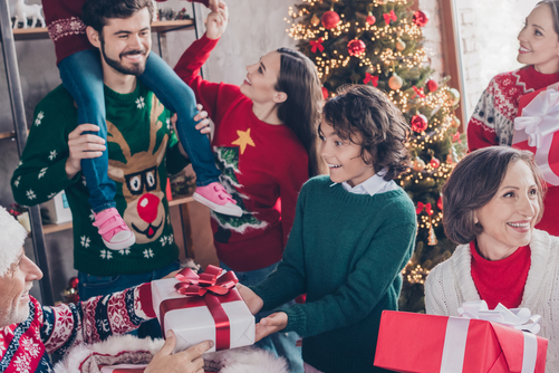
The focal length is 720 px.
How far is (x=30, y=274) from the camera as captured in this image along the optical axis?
1719 millimetres

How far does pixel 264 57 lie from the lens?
8.62ft

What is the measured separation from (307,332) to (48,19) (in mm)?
1567

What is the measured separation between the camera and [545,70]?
2.62 metres

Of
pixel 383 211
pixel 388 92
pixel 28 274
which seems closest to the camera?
pixel 28 274

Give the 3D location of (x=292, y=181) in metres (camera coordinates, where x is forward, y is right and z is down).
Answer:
(2.64, 0.05, -0.02)

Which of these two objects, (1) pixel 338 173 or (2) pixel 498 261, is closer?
(2) pixel 498 261

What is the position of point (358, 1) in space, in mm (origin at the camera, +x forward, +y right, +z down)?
(3880, 435, -1009)

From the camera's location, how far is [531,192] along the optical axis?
183cm

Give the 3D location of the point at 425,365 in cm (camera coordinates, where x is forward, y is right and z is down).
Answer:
(145, 30, 36)

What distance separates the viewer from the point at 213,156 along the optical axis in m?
2.71

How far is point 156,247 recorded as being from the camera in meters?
2.55

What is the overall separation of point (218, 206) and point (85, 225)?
0.46m

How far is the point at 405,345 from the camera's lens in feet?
4.83

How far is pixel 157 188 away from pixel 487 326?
4.96 feet

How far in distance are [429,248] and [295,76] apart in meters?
1.75

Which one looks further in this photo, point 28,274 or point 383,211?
point 383,211

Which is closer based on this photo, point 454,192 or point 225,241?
point 454,192

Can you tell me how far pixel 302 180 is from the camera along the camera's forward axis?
2.65m

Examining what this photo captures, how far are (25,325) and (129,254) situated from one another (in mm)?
758

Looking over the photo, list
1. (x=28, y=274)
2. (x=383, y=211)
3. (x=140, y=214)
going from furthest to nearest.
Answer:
(x=140, y=214)
(x=383, y=211)
(x=28, y=274)

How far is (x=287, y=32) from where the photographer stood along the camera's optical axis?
16.1 feet

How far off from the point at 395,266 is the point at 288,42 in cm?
312
